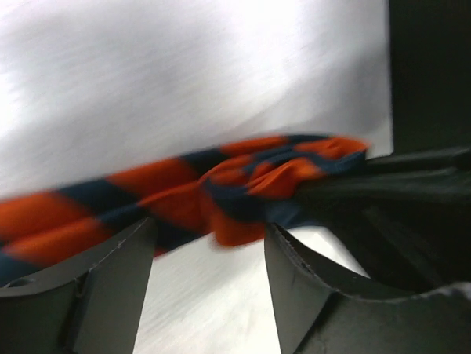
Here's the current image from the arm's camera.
Operator: Tell me the distance between the camera and the cloth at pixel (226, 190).
A: 10 inches
B: 6 inches
C: 18 inches
D: 33 inches
Robot: B
Operator: Is the closest approach of the TCP's axis to the cloth within 1 inch?
A: Yes
B: No
Robot: A
